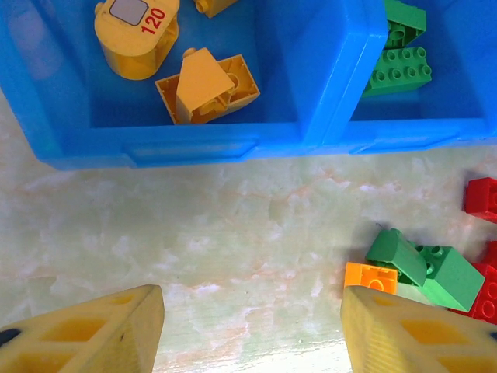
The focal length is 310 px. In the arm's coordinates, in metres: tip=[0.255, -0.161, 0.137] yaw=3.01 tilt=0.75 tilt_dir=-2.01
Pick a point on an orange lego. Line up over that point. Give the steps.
Orange lego: at (380, 279)
Going straight down, the gripper lands at: (203, 262)
Error right in the image: about 0.124 m
Error up in the image: about -0.010 m
Image right, in the arm's axes = (cos(yaw), sin(yaw)) = (cos(3.01), sin(3.01)) = (-0.991, 0.131)
Image up, in the arm's axes = (-sin(yaw), cos(yaw)) = (-0.131, -0.991)
Move = error right * image right + error up * image up = 0.124 * (-0.991, 0.131) + (-0.010) * (-0.131, -0.991) = (-0.122, 0.026) m
New position = tip + move = (0.255, -0.161) + (-0.122, 0.026) = (0.133, -0.135) m
Distance to move = sqrt((-0.122)^2 + 0.026^2) = 0.125 m
Lined up before moving (within 0.02 m)? 0.125 >= 0.02, so no
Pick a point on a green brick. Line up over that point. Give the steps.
Green brick: at (392, 252)
Going straight down, the gripper lands at: (203, 262)
Error right in the image: about 0.135 m
Error up in the image: about 0.010 m
Image right, in the arm's axes = (cos(yaw), sin(yaw)) = (cos(3.01), sin(3.01)) = (-0.991, 0.131)
Image up, in the arm's axes = (-sin(yaw), cos(yaw)) = (-0.131, -0.991)
Move = error right * image right + error up * image up = 0.135 * (-0.991, 0.131) + 0.010 * (-0.131, -0.991) = (-0.135, 0.008) m
New position = tip + move = (0.255, -0.161) + (-0.135, 0.008) = (0.120, -0.153) m
Distance to move = sqrt((-0.135)^2 + 0.008^2) = 0.135 m
Lined up before moving (within 0.02 m)? 0.135 >= 0.02, so no
